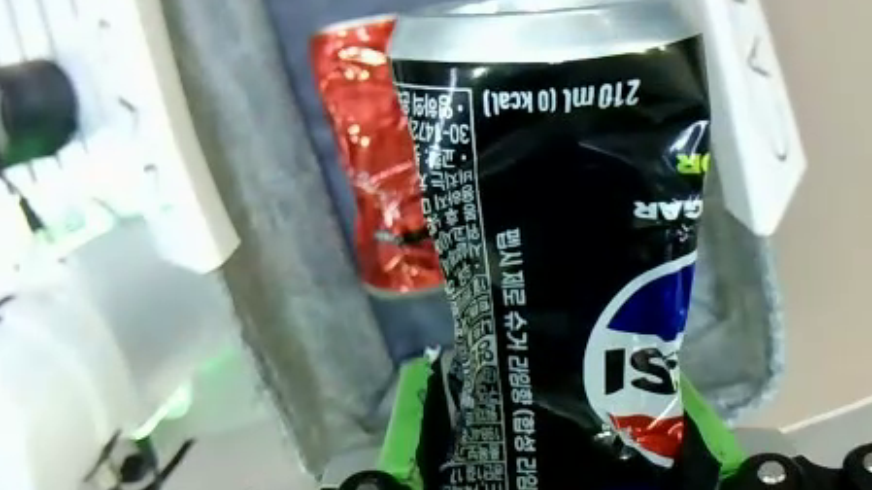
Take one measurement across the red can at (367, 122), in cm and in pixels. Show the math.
True span: about 12.4 cm
Edges: (349, 21), (400, 295)
Span in pixels = sqrt((400 - 349)^2 + (295 - 21)^2) = 279 px
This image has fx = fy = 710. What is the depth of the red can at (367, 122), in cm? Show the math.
Distance from the camera = focal length * true span / span in pixels = 710 * 12.4 / 279 = 31.6 cm
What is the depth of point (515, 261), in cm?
10.4
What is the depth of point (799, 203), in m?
0.374
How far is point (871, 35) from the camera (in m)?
0.351
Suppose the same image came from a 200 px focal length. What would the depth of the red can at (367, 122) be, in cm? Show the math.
Distance from the camera = focal length * true span / span in pixels = 200 * 12.4 / 279 = 8.9 cm
